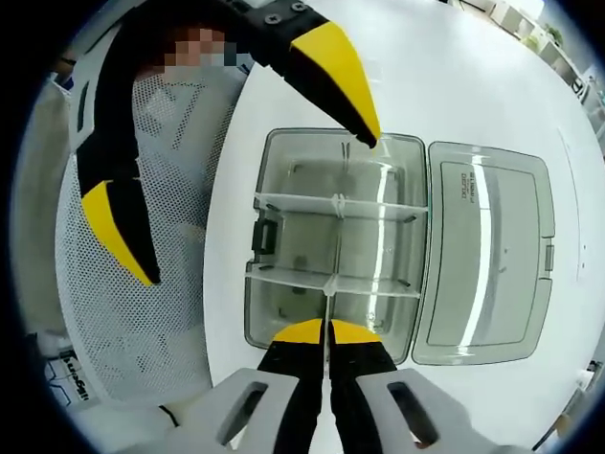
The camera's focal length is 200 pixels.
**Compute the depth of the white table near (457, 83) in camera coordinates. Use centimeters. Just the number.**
15.5

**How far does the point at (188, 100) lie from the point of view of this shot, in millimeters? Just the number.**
181

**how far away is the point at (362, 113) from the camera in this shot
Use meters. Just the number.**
0.060

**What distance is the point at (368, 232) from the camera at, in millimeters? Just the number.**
162

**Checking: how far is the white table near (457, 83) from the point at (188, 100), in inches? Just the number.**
13.6

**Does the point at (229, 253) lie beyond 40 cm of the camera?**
No

